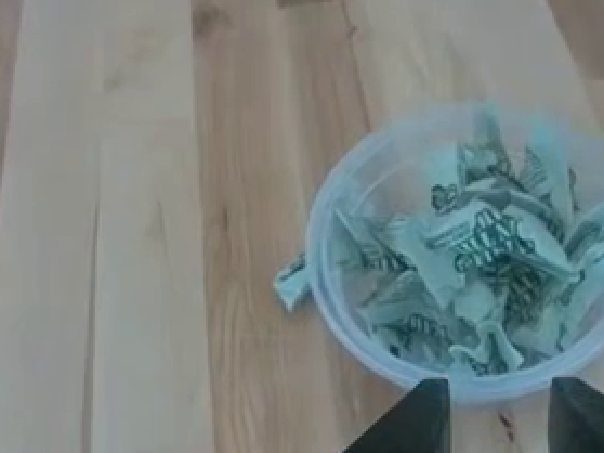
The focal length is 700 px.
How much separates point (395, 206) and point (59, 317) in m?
0.142

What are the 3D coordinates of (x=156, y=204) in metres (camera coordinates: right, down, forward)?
(-0.059, -0.008, 0.317)

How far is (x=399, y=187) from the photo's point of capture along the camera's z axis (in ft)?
0.813

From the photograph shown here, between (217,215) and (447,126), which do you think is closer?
(447,126)

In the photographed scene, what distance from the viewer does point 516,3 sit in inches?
13.49

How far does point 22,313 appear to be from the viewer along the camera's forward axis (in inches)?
11.82

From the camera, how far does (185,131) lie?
1.107ft

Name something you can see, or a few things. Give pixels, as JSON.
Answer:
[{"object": "small round clear plastic cup", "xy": [475, 269]}]

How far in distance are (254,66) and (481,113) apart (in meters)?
0.145

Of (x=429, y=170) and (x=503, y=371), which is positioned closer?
(x=503, y=371)

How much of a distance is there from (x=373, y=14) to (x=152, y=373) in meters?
0.202

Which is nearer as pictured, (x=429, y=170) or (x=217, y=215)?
(x=429, y=170)

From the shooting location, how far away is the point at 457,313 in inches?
8.04

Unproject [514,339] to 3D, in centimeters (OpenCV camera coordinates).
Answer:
(6.3, 3.3, 20.1)

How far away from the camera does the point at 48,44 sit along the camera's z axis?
38.7 centimetres

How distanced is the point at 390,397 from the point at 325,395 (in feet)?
0.078

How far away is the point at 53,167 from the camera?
0.340 meters

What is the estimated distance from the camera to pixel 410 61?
33.4 centimetres
